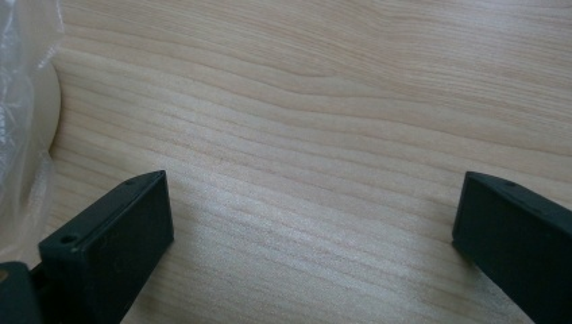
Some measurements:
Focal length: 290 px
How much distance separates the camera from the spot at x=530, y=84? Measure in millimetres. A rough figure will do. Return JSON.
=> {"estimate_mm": 132}
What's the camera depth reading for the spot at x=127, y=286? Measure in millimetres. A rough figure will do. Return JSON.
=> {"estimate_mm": 67}
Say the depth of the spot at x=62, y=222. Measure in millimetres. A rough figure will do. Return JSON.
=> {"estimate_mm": 109}
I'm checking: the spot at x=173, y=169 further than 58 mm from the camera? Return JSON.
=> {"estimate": true}
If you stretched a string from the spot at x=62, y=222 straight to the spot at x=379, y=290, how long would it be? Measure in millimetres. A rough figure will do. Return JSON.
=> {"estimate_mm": 117}
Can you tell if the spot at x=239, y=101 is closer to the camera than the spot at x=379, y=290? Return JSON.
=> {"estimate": false}
